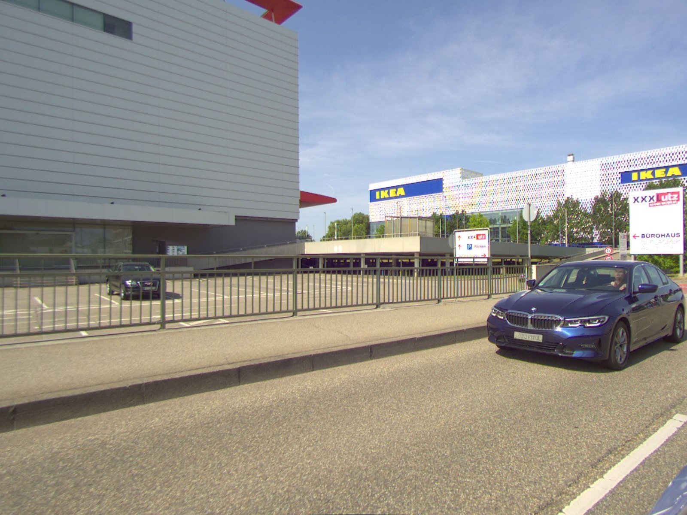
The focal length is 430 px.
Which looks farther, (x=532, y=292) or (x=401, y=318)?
(x=401, y=318)

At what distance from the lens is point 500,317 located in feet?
21.4

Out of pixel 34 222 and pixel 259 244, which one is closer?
pixel 34 222

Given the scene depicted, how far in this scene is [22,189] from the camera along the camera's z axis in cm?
3358

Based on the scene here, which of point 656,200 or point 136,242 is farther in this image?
point 136,242

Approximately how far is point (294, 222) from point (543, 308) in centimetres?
4555

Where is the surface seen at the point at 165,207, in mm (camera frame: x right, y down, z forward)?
(-16543, -4520, 40386)

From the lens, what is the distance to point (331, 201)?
5315 cm

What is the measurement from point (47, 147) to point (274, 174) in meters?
20.7

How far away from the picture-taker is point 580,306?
567cm

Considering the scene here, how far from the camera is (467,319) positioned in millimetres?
8378

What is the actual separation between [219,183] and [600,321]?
42.2m

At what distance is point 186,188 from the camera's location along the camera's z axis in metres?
41.7

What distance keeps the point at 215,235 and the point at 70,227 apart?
12.5 m

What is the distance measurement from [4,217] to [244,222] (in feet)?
65.2

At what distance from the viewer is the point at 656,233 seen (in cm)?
2808

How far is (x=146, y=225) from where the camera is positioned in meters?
39.9

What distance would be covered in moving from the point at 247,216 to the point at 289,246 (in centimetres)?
548

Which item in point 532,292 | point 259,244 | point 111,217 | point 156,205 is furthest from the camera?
point 259,244

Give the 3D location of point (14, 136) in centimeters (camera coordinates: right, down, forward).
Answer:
(-2503, -887, 3330)

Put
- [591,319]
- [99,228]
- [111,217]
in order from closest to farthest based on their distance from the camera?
[591,319] < [111,217] < [99,228]

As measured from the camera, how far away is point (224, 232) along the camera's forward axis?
4483 cm

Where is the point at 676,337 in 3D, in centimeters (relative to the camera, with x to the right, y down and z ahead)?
(586, 135, 732)
